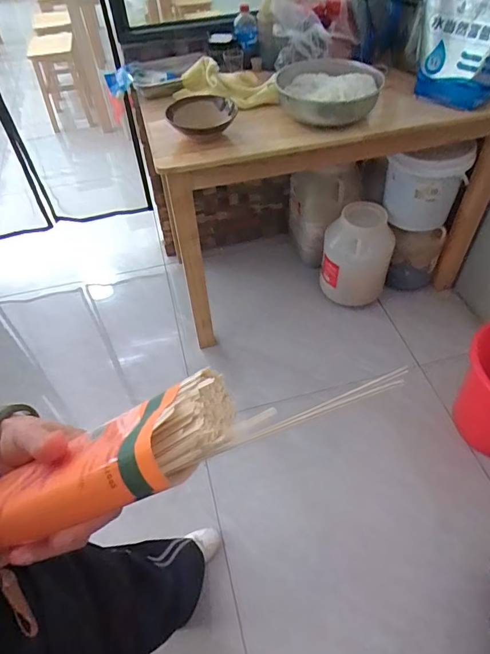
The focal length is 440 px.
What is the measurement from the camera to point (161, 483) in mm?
228

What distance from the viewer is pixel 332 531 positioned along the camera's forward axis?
1.41 meters

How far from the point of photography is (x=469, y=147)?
142.5 centimetres

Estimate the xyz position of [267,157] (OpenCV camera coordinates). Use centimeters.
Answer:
(6.1, -46.6, 122.0)

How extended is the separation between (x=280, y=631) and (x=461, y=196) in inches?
60.91

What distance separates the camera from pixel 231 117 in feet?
4.16

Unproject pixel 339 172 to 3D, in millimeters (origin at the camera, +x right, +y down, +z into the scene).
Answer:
(406, -663, 1898)

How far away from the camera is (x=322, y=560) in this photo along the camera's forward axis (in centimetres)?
134.5

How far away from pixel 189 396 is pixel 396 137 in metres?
1.24

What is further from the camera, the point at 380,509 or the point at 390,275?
the point at 390,275

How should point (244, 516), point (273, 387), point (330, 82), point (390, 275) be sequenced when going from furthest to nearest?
point (390, 275) → point (273, 387) → point (244, 516) → point (330, 82)

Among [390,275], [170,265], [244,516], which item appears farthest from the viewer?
[170,265]

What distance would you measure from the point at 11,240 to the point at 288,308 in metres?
1.33

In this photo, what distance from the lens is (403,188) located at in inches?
62.14

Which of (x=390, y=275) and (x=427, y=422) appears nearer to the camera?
(x=427, y=422)

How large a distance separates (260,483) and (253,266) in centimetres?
102.4

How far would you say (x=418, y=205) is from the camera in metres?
1.61

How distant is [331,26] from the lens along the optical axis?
129.2 cm

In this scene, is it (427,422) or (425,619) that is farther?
(427,422)

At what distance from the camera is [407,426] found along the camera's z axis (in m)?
1.55

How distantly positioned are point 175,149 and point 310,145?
1.383 feet

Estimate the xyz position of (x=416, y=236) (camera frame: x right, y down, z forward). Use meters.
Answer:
(0.683, -0.362, 1.765)

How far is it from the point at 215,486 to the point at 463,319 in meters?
1.17
